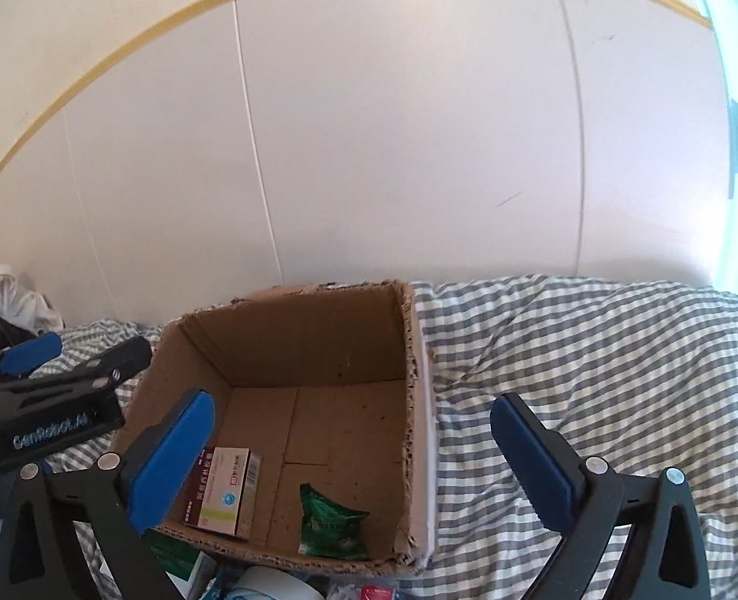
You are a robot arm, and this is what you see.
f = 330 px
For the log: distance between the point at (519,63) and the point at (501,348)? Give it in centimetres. 30.2 centimetres.
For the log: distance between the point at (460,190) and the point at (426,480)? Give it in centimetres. 28.5 centimetres.
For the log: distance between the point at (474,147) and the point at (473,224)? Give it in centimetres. 8.7 centimetres.
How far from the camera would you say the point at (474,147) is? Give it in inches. 12.2 inches.
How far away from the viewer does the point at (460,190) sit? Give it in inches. 13.3 inches.
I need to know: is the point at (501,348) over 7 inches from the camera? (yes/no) Yes.
